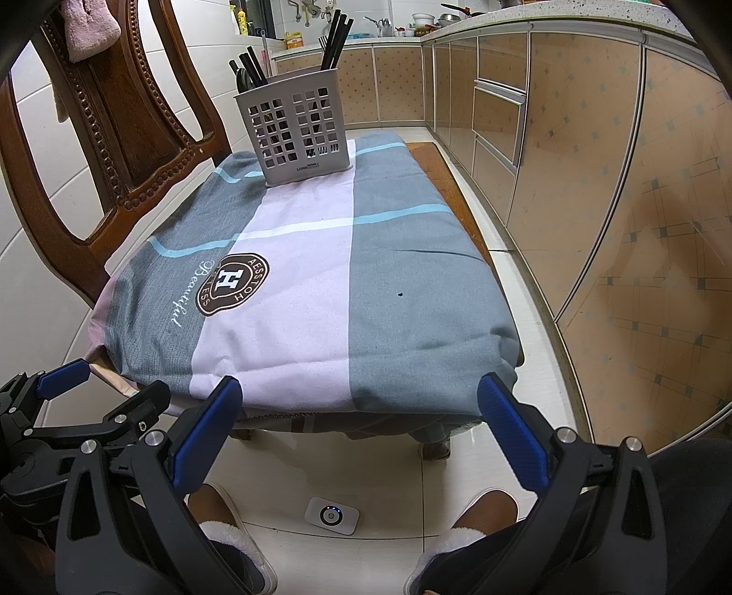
> Give the depth of point (370, 464) relative to the camera. [cm]
48.1 cm
> Is point (535, 293) at a shallower depth than the grey perforated utensil holder? Answer not visible if you can't see it.
no
> What is the depth value of point (261, 264) in cm?
25.1 cm
